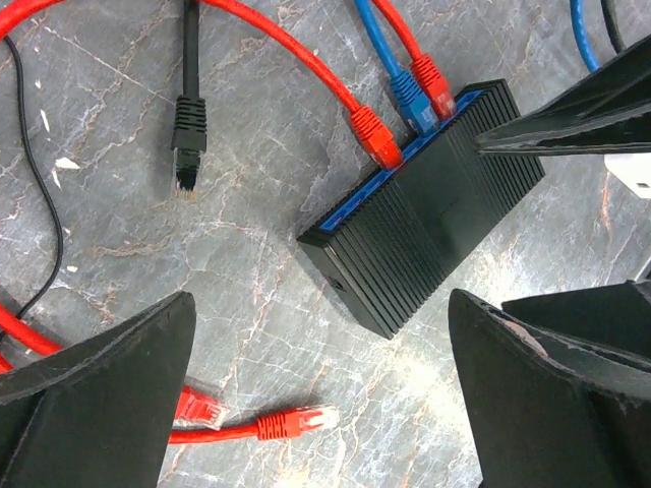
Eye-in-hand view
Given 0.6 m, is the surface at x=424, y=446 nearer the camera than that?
yes
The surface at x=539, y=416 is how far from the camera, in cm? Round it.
9 cm
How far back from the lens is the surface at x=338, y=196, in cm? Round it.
23 cm
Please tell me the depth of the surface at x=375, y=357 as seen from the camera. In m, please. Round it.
0.26 m
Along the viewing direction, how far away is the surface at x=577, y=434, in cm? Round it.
7 cm
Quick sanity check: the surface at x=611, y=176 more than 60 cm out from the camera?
no
